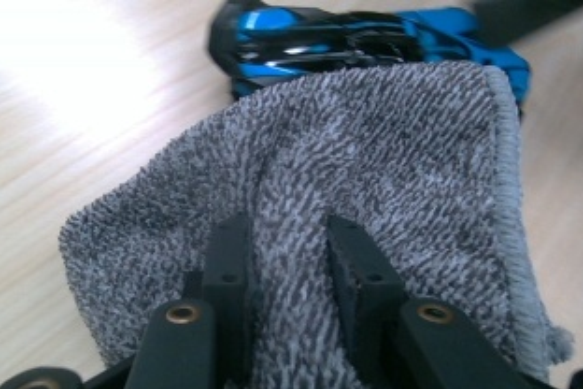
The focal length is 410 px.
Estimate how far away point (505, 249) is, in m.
0.09
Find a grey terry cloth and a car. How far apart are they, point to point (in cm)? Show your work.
Grey terry cloth: pixel (380, 144), depth: about 9.8 cm
Car: pixel (275, 43), depth: about 18.6 cm
Offset across the image: about 6.6 cm
Depth offset = 18.6 - 9.8 = 8.8 cm
Total distance = sqrt(offset across the image^2 + depth offset^2) = sqrt(6.6^2 + 8.8^2) = 11.0 cm
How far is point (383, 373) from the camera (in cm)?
7.1
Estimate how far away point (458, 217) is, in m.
0.09
